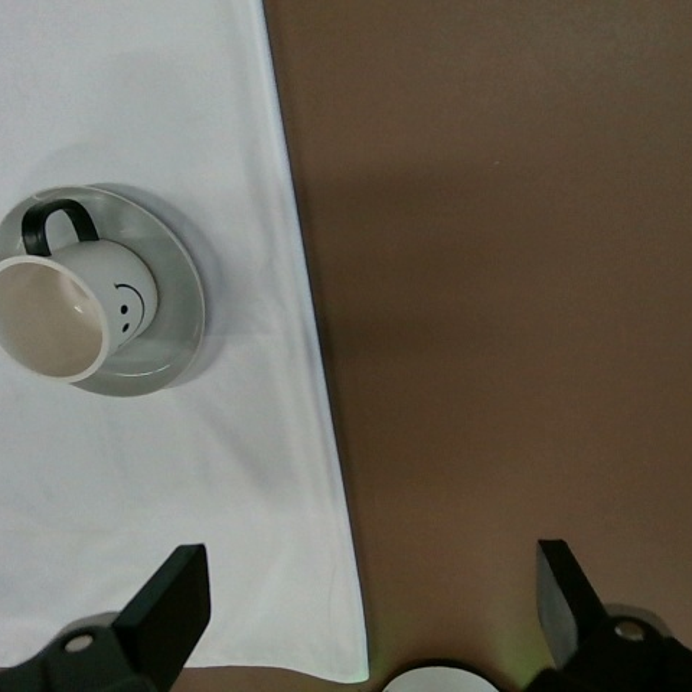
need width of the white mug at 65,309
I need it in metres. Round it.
About 0.11 m.
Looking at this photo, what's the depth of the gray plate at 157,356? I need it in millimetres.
Looks like 489 mm.
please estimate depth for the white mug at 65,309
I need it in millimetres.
It's 478 mm away.
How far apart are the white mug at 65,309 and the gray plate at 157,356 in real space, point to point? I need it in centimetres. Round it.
I get 9 cm.
